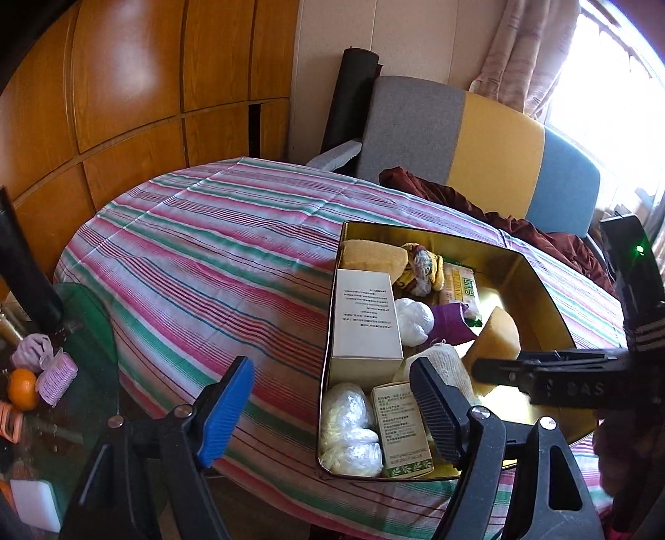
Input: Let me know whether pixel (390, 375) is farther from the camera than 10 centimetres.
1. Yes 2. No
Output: 1
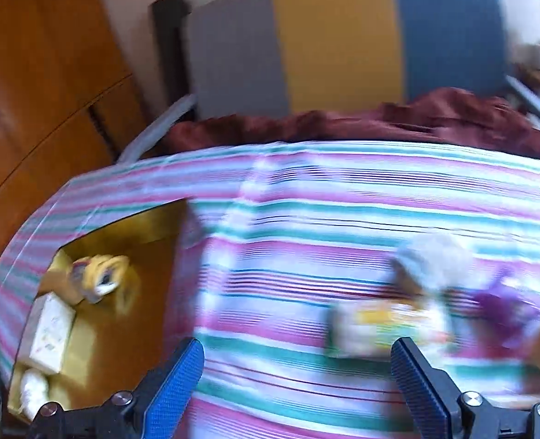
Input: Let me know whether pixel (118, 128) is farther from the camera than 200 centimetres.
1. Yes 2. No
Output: 2
